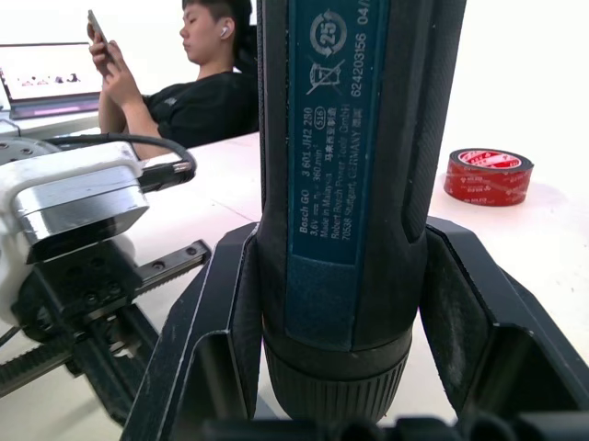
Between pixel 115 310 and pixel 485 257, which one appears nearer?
pixel 485 257

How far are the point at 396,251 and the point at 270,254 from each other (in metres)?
0.03

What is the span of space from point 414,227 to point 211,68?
108.7cm

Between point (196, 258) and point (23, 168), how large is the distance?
0.10 meters

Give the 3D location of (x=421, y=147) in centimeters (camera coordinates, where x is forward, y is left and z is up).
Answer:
(6.2, -2.2, 1.2)

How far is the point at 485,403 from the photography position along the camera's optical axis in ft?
0.20

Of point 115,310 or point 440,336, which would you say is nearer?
point 440,336

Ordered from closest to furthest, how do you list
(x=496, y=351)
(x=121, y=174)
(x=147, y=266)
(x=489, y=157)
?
(x=496, y=351) < (x=121, y=174) < (x=147, y=266) < (x=489, y=157)

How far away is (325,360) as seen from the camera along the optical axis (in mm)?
78

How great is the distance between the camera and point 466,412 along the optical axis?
0.07 metres

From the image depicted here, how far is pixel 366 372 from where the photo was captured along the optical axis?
0.08 metres

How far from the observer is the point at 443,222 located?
0.08 meters

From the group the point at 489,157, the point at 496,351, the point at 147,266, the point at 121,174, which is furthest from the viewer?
the point at 489,157

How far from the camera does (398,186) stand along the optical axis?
63 millimetres

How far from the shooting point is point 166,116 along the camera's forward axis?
0.97 meters

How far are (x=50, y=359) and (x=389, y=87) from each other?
158 mm

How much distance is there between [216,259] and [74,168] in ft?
0.25

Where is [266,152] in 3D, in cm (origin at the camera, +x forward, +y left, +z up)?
(6.8, 0.5, 1.3)

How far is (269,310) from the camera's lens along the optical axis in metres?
0.08

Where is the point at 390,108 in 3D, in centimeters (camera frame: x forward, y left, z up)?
(5.9, -1.6, 1.8)

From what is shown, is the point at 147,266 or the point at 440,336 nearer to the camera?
the point at 440,336

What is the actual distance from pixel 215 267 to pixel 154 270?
0.386 ft

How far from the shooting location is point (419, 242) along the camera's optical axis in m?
0.07
